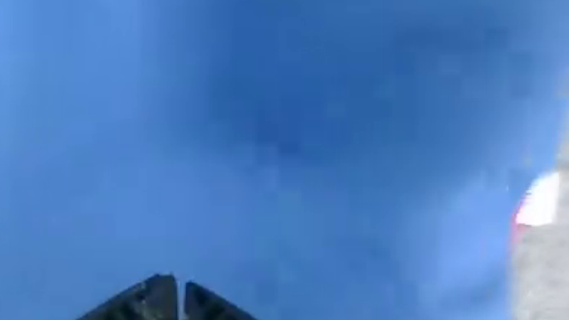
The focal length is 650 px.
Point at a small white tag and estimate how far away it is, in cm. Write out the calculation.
Location: (540, 203)
Endpoints: (534, 226), (542, 176)
Size in the image = sqrt((542 - 534)**2 + (226 - 176)**2) = 51 px
Actual size ~ 1.5 cm
Distance = focal length * actual size / size in the image = 650 * 1.5 / 51 = 19.1 cm
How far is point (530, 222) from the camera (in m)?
0.20
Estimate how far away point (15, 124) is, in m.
0.18
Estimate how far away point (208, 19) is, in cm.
17.0
